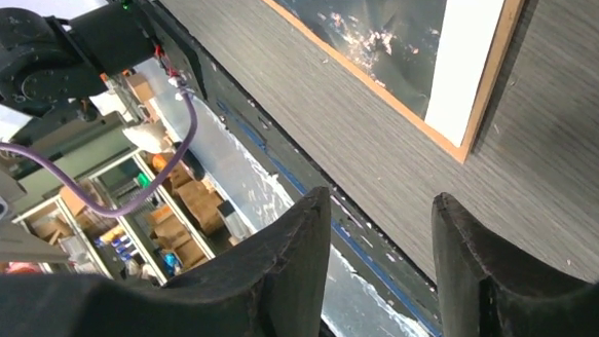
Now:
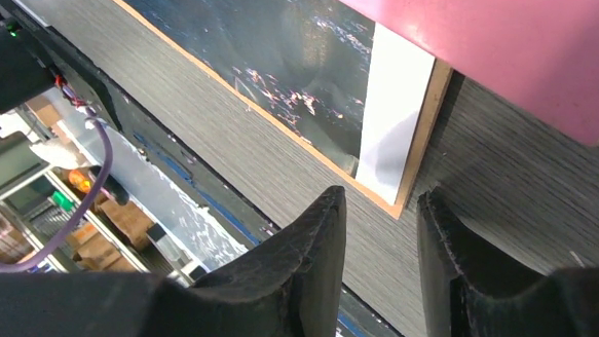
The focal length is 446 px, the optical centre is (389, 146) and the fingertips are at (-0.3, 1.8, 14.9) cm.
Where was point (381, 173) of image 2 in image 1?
[450, 110]
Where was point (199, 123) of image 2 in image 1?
[278, 83]
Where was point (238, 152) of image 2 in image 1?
[312, 110]
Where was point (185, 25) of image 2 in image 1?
out of view
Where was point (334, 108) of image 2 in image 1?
[411, 43]
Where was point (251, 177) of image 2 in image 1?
[321, 136]
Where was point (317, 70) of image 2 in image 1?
[398, 3]
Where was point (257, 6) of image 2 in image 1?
out of view
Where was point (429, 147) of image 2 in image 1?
[500, 77]
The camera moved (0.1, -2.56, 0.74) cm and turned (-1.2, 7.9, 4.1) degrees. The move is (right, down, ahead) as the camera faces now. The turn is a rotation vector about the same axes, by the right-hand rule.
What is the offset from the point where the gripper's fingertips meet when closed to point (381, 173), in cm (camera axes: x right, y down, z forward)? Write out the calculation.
Same point in image 1: (450, 110)
Lens distortion: small
Corrected for the turn = (450, 110) rotated by (1.2, -7.9, -4.1) degrees = (385, 99)
Parallax in y = 99 − 173 = -74 px
Pixels from centre = 99 − 146 = -47 px
Depth = (focal length × move down − pixels from centre × move ahead) ÷ parallax = (446 × (-2.56) − (-47) × 0.74) ÷ (-74) = (-1141.76 − (-34.78)) ÷ (-74) = -1106.98 ÷ (-74) = 15.0 cm
Right of the camera = (x − centre x) × depth ÷ focal length = (381 − 389) × 15.0 ÷ 446 = -0.3 cm
Down from the camera = (y − centre y) × depth ÷ focal length = (173 − 146) × 15.0 ÷ 446 = 0.9 cm
Offset = (right, down, depth) − fingertips = (-0.3, 0.9, 15.0) − (-0.3, 1.8, 14.9) = (0.0, -0.9, 0.1) cm
Would closing now pinch that exact spot? maybe
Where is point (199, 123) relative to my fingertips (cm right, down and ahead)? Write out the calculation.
Same point in image 1: (278, 83)
Lens distortion: small
Corrected for the turn = (278, 83) rotated by (1.2, -7.9, -4.1) degrees = (205, 81)
Parallax in y = 81 − 123 = -42 px
Pixels from centre = 81 − 146 = -65 px
Depth = (focal length × move down − pixels from centre × move ahead) ÷ parallax = (446 × (-2.56) − (-65) × 0.74) ÷ (-42) = (-1141.76 − (-48.1)) ÷ (-42) = -1093.66 ÷ (-42) = 26.0 cm
Right of the camera = (x − centre x) × depth ÷ focal length = (199 − 389) × 26.0 ÷ 446 = -11.1 cm
Down from the camera = (y − centre y) × depth ÷ focal length = (123 − 146) × 26.0 ÷ 446 = -1.3 cm
Offset = (right, down, depth) − fingertips = (-11.1, -1.3, 26.0) − (-0.3, 1.8, 14.9) = (-10.8, -3.1, 11.1) cm
Would closing now pinch that exact spot? no
